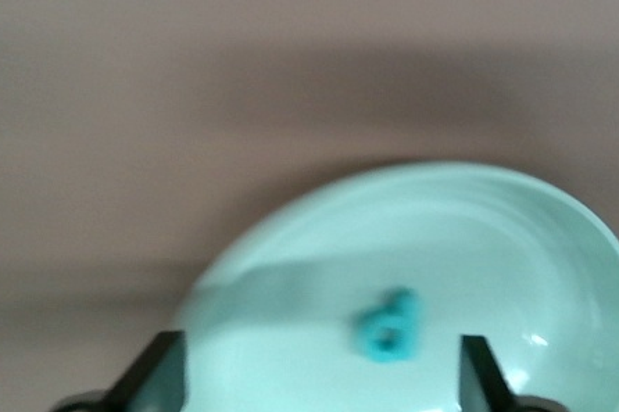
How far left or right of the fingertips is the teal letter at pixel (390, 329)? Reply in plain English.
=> With respect to the gripper tips, the lateral displacement of the teal letter at pixel (390, 329) is 0.9 inches to the right.
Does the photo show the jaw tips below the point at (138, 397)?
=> No.
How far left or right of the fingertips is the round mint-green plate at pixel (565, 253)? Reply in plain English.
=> With respect to the gripper tips, the lateral displacement of the round mint-green plate at pixel (565, 253) is 3.8 inches to the right.
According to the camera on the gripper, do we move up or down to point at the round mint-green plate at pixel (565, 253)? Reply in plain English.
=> To be aimed dead at the round mint-green plate at pixel (565, 253), I should move in my camera view up.
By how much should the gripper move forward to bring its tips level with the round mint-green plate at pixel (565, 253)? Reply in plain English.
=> Measured along the approach axis, the fingertips are short of the round mint-green plate at pixel (565, 253) by 2.3 inches.
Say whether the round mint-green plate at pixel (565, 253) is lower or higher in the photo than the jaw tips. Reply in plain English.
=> The round mint-green plate at pixel (565, 253) is higher in the photo.
